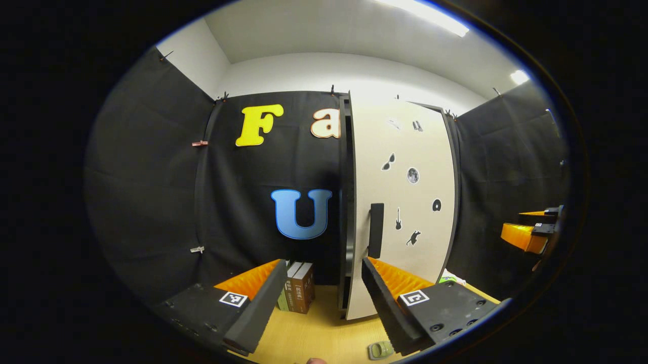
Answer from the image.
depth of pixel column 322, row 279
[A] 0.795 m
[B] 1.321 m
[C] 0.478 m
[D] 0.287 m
A
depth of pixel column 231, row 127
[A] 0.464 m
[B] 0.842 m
B
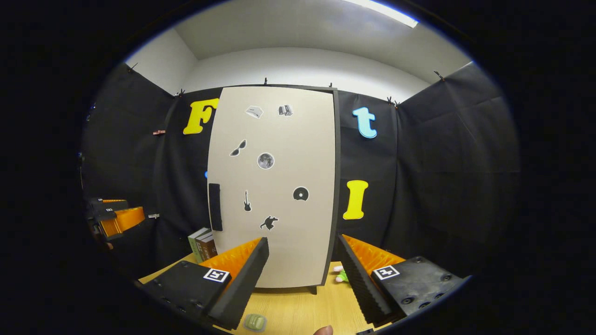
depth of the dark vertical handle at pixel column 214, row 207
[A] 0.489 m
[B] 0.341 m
B
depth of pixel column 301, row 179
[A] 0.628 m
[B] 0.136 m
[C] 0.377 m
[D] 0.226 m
C
